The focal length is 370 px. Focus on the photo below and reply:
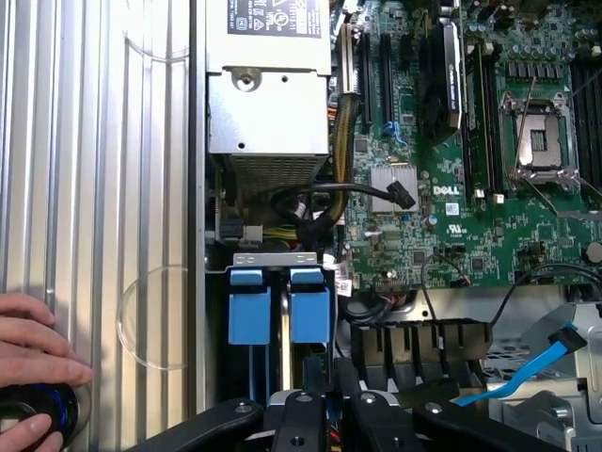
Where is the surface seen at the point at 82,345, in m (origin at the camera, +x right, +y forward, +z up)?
(-0.199, 0.334, -0.105)

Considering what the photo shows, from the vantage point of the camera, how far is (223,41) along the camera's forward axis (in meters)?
0.194

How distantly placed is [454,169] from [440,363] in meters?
0.190

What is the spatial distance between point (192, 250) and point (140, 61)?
0.900 feet

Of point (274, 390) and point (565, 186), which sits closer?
point (274, 390)

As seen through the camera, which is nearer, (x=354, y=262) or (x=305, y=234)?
(x=305, y=234)

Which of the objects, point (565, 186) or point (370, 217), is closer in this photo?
point (370, 217)

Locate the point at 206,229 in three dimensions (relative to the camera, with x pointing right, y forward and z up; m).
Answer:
(-0.048, 0.190, 0.001)

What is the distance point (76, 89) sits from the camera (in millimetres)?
355

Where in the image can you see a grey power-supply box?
[269,104]

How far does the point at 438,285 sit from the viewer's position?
35.0 centimetres

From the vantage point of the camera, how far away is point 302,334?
19.6cm

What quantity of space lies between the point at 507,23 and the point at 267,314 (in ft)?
1.271

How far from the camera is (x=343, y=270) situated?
0.912 ft

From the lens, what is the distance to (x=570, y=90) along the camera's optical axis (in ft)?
1.255

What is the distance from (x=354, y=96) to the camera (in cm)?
27.4

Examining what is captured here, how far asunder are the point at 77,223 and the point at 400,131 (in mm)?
318

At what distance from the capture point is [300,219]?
338 millimetres

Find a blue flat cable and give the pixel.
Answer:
[531, 368]
